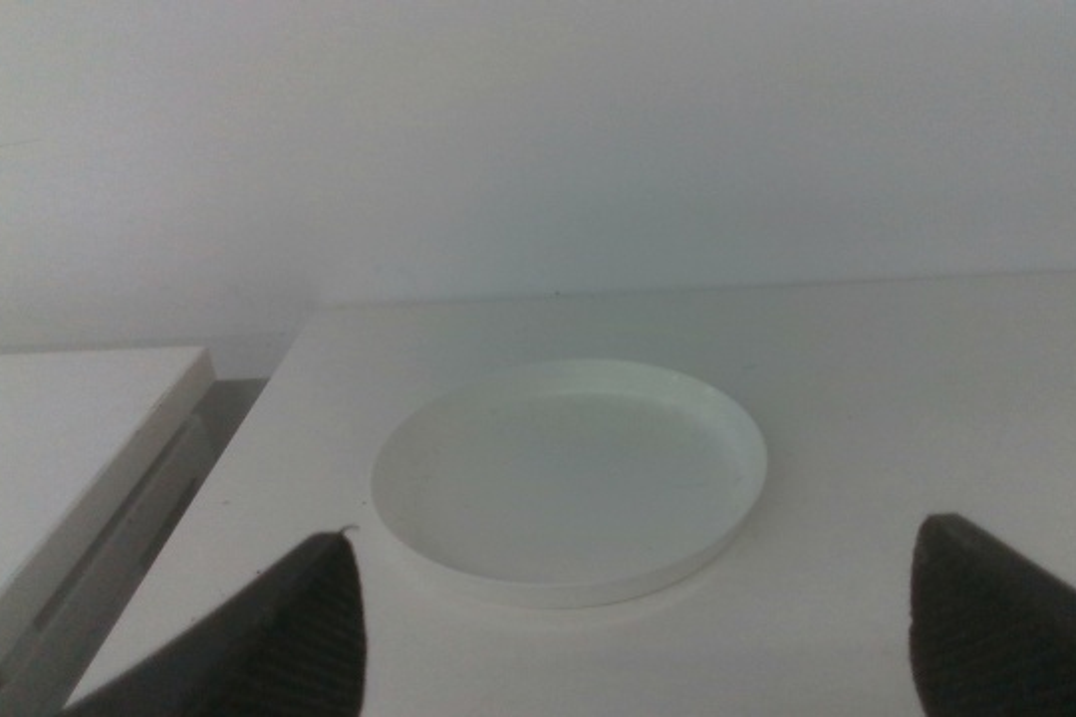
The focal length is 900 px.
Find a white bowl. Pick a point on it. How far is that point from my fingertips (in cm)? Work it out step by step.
Where the fingertips would meet: at (645, 579), depth ~ 11.9 cm
White bowl: at (570, 477), depth ~ 43.5 cm
Forward = object depth - fingertip depth = 43.5 - 11.9 = 31.6 cm
Right of the fingertips ~ -2.6 cm
Down from the fingertips ~ 2.6 cm
Straight-line distance = sqrt(forward**2 + right**2 + down**2) = sqrt(31.6**2 + (-2.6)**2 + 2.6**2) = 31.8 cm
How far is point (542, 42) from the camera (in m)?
0.55
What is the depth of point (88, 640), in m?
0.44
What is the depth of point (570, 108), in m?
0.57
